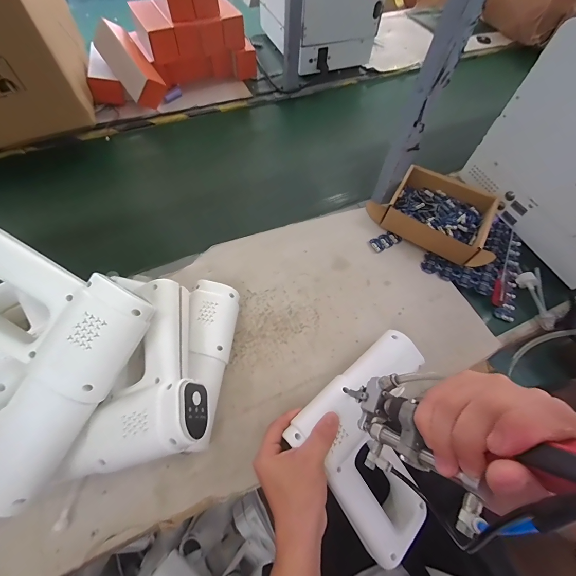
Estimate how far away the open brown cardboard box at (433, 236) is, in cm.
54.8
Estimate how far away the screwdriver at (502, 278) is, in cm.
52.1
